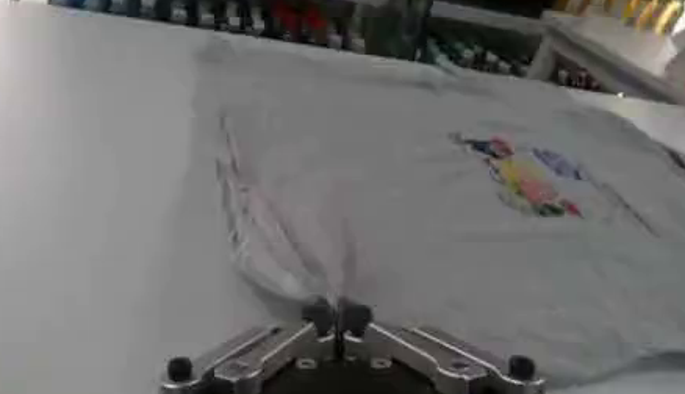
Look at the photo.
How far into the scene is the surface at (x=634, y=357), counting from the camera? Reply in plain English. Looks like 332 mm.
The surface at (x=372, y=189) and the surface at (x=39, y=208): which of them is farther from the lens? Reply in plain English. The surface at (x=372, y=189) sits farther back.
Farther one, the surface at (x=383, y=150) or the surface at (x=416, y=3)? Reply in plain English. That would be the surface at (x=416, y=3).
